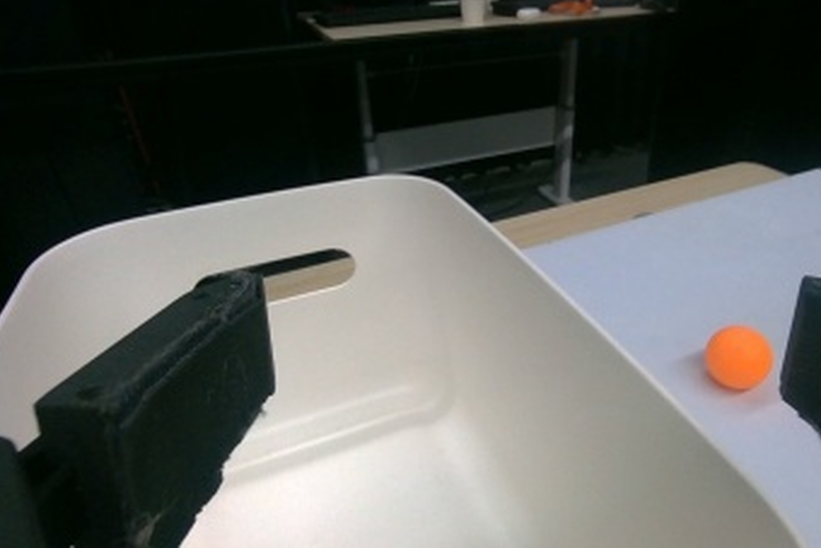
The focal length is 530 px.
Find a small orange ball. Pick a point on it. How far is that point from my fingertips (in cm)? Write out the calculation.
Where the fingertips would meet: at (525, 293), depth ≈ 11.4 cm
Small orange ball: at (737, 351), depth ≈ 32.9 cm
Ahead = object depth - fingertip depth = 32.9 - 11.4 = 21.5 cm
Right of the fingertips ≈ 15.2 cm
Down from the fingertips ≈ 5.1 cm
Straight-line distance = sqrt(ahead^2 + right^2 + down^2) = sqrt(21.5^2 + 15.2^2 + 5.1^2) = 26.8 cm
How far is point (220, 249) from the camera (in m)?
0.263
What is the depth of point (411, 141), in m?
1.928
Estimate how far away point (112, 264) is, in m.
0.238
